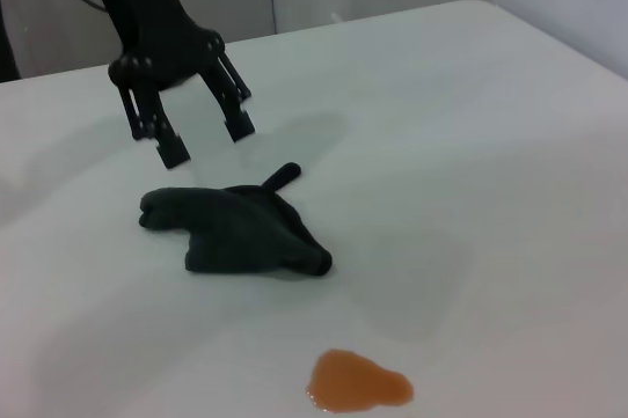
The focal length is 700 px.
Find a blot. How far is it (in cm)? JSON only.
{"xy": [357, 381], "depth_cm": 37.8}
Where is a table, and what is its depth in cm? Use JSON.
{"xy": [482, 144], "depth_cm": 57.1}
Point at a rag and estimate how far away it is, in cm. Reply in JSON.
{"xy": [236, 231], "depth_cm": 44.8}
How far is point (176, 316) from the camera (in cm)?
42.5
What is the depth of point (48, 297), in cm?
44.6
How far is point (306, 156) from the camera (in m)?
0.569
